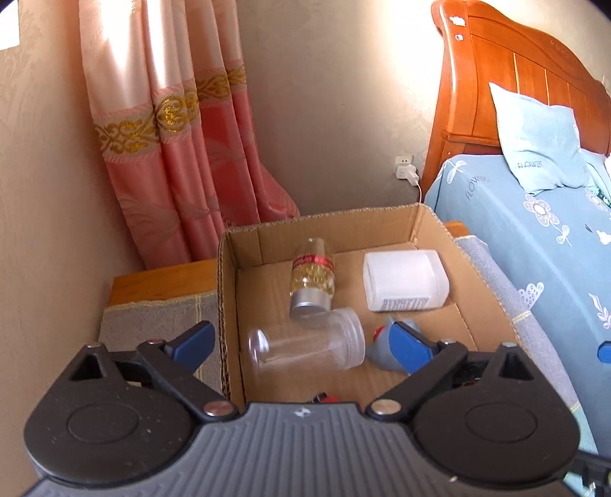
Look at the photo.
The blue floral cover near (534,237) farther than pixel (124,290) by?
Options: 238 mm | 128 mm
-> 238 mm
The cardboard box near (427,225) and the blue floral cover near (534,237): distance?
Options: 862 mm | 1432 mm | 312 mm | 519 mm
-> 519 mm
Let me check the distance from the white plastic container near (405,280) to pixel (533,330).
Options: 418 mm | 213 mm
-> 213 mm
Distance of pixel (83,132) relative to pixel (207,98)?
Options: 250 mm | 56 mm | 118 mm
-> 250 mm
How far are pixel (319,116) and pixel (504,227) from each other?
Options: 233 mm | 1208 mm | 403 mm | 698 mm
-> 698 mm
